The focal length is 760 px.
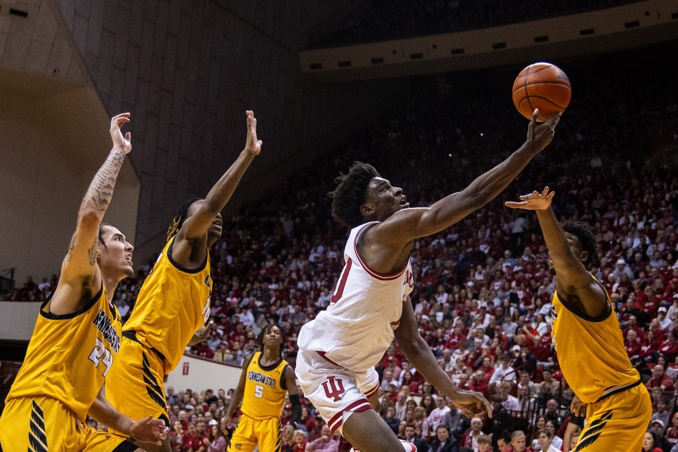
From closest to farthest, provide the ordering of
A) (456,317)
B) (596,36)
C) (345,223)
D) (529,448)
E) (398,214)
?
1. (398,214)
2. (345,223)
3. (529,448)
4. (456,317)
5. (596,36)

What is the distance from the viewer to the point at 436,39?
22969 millimetres

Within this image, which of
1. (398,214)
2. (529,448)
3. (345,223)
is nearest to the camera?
(398,214)

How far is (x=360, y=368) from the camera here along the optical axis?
13.4ft

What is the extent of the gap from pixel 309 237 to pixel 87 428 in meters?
18.6

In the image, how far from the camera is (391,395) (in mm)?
11367

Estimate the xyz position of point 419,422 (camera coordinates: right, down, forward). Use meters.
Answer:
(1.07, 2.60, 10.04)

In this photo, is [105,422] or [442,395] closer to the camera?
[105,422]

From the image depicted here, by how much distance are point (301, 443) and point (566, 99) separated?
7595 millimetres

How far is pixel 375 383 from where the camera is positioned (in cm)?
432

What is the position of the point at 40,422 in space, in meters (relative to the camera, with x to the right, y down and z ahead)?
(-1.37, 0.91, 3.49)

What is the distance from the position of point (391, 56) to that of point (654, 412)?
55.9ft

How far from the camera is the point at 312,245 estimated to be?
856 inches

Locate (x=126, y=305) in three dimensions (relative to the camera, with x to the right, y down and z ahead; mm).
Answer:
(-5469, 2034, 19469)

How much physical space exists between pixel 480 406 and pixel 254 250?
59.9 feet

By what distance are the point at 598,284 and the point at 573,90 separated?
68.8ft

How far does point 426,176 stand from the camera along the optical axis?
23.9 meters

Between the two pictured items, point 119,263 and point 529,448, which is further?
point 529,448

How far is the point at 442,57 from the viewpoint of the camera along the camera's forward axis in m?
23.5

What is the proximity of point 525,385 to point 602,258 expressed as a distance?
5.14m

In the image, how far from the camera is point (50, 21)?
1816 centimetres

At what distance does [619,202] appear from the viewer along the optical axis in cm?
1706

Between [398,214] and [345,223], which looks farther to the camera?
[345,223]
